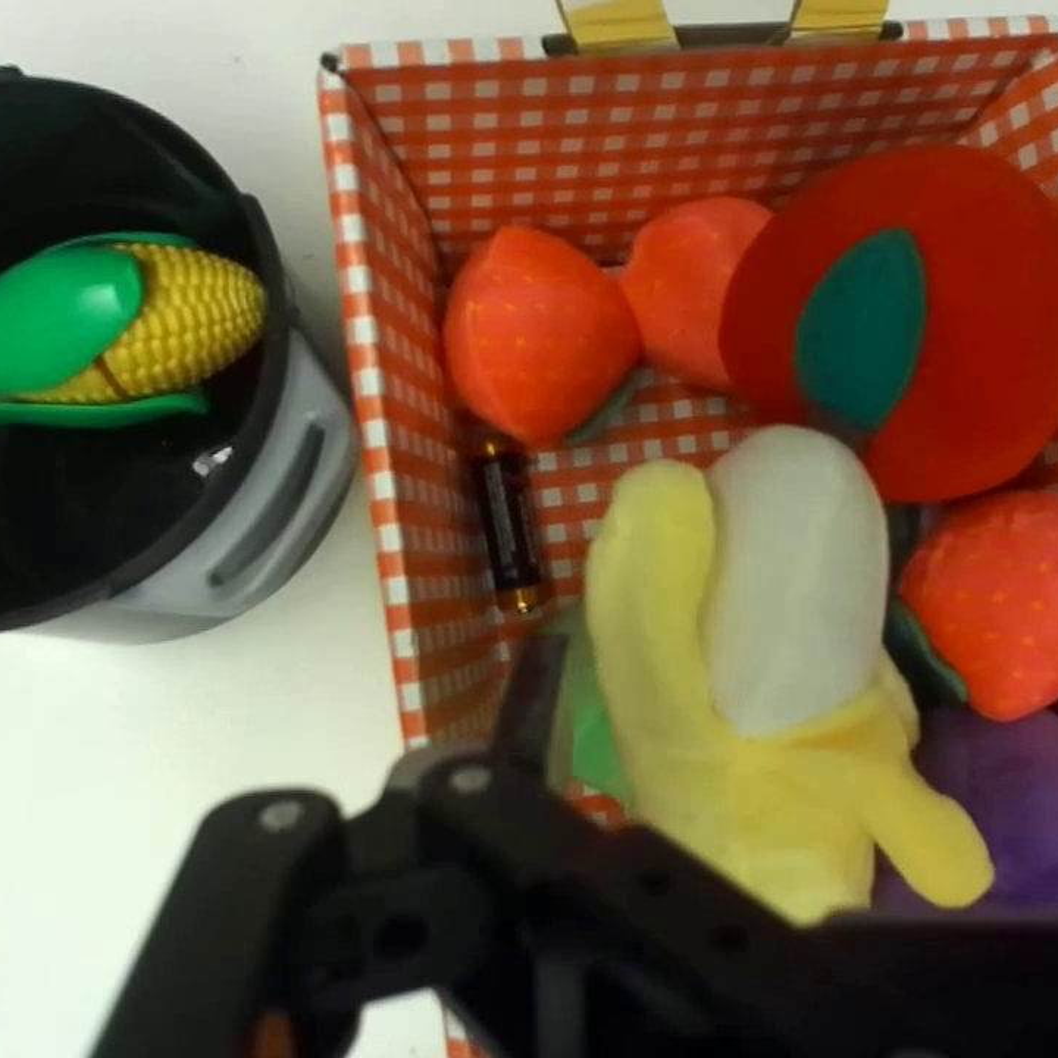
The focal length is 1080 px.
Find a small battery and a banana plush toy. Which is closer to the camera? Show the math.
Small battery: pixel (497, 460), depth ~ 29.8 cm
Banana plush toy: pixel (764, 717), depth ~ 19.7 cm
Depths: 19.7 < 29.8
Closer: banana plush toy
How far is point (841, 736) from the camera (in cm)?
20.3
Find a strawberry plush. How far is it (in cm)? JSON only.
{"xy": [1019, 589], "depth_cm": 23.5}
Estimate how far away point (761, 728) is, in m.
0.197
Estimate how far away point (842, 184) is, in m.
0.228
